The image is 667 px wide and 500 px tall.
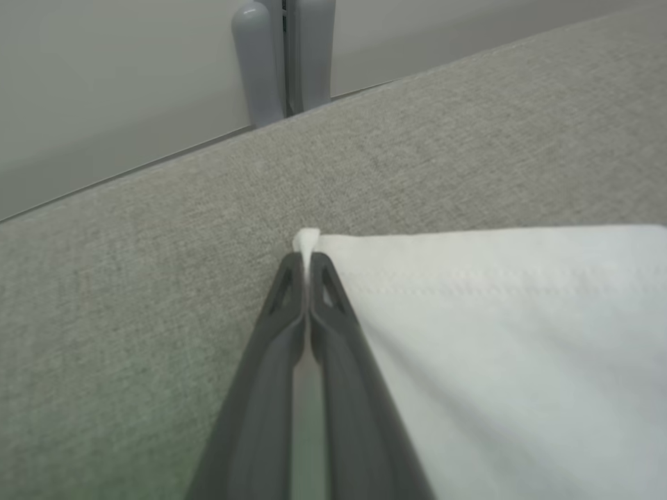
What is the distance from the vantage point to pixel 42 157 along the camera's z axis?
1.143 feet

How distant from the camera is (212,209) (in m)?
0.122

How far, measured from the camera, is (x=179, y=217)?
0.119 m

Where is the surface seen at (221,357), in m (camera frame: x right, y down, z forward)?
(-0.032, 0.031, 0.099)

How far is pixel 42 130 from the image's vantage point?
1.052 ft

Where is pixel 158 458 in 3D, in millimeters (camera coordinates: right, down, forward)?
(-47, 56, 88)

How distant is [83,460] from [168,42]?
336mm

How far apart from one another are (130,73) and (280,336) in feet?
1.160

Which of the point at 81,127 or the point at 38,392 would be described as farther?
the point at 81,127

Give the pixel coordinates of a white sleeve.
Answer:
(531, 334)

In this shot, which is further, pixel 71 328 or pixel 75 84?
pixel 75 84

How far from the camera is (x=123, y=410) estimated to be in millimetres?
93

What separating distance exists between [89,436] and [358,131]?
0.135 m

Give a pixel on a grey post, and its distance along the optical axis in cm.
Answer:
(281, 55), 35.6 cm

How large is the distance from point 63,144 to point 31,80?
86 millimetres

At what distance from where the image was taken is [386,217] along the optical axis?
124 mm

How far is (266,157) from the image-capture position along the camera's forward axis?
0.439ft

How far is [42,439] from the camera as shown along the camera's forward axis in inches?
3.53

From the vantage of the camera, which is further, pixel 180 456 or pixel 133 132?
pixel 133 132
